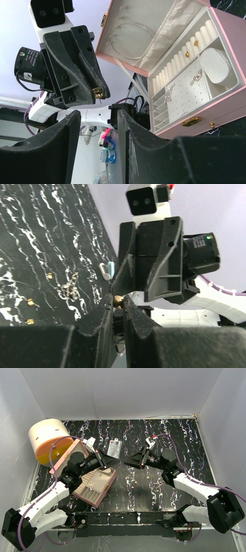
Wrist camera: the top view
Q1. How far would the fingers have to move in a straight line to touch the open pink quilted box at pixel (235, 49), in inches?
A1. 8.9 inches

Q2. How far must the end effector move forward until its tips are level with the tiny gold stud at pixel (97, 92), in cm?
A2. 3.0 centimetres

